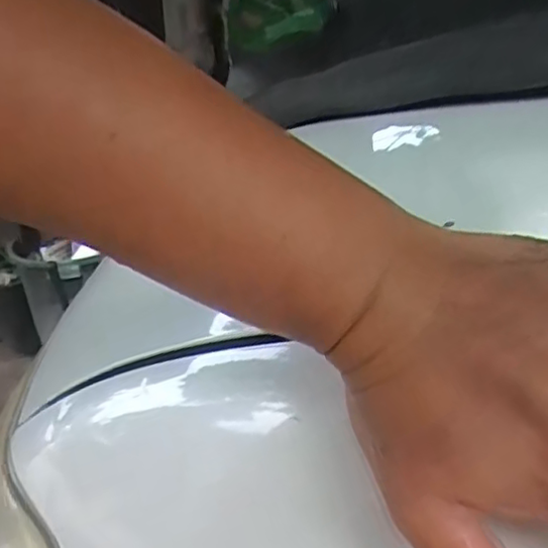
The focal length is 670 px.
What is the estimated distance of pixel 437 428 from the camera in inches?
8.12

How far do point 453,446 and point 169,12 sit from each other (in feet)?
7.098

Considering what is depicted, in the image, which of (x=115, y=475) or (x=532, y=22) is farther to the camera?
(x=532, y=22)

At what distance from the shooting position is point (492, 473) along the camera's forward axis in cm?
19.9

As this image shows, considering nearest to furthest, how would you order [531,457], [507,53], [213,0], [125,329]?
[531,457], [125,329], [507,53], [213,0]

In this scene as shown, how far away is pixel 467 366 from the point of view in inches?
8.13

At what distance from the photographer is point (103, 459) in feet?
1.428

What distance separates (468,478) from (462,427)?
1.5 cm

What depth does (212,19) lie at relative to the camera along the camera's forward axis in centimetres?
220.7

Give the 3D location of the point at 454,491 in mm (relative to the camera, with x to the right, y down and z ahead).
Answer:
(53, 64, 201)

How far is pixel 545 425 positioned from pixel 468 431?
2.1 centimetres

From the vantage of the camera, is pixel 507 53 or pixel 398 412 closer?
pixel 398 412

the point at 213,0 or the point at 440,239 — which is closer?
the point at 440,239

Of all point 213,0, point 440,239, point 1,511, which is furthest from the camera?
point 213,0

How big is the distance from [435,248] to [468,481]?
74mm

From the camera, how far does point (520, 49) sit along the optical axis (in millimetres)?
981

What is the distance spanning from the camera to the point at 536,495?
197mm

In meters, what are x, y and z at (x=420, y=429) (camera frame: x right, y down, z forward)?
(0.045, 0.048, 0.209)

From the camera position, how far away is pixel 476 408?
0.204m

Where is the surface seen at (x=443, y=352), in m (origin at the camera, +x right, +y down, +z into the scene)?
(0.053, 0.024, 0.210)

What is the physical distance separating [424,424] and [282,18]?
171.0cm

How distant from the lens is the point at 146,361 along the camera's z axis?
0.340 meters
